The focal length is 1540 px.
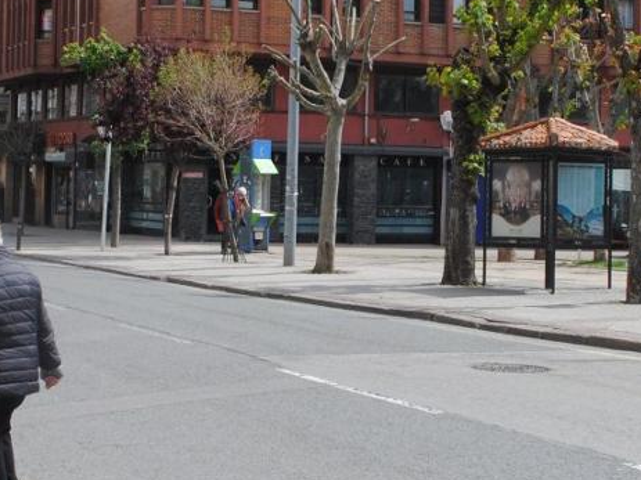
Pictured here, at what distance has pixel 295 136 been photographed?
108 ft

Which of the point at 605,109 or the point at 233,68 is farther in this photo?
the point at 605,109

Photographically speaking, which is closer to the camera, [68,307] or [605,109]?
[68,307]

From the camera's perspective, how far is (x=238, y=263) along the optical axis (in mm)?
34719

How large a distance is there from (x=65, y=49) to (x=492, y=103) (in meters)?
21.2

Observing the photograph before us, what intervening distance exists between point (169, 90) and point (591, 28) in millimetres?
11082

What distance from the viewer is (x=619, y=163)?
44.7 metres

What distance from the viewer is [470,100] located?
27.0 metres

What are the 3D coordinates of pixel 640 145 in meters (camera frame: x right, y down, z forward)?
(4.85, -1.43, 23.34)

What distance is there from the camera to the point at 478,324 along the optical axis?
19957 millimetres

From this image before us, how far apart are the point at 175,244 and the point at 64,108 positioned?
43.5 ft

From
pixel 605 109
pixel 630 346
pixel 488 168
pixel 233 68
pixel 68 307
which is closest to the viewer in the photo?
pixel 630 346

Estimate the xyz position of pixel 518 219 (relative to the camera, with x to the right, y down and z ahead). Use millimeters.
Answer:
(3244, -345, 25304)

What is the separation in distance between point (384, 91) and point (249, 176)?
6095 mm

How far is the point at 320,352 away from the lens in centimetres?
1590

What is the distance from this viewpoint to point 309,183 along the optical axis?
50.9 meters

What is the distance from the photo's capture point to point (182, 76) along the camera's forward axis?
40129 millimetres

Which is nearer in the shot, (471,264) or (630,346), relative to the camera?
(630,346)

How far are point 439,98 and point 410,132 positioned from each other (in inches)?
62.0

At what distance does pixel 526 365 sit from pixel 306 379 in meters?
2.76

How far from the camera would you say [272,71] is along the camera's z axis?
115 feet

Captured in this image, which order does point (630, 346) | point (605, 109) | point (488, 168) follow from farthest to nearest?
point (605, 109) → point (488, 168) → point (630, 346)

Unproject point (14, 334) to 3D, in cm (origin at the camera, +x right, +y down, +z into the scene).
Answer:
(-140, 43, 713)
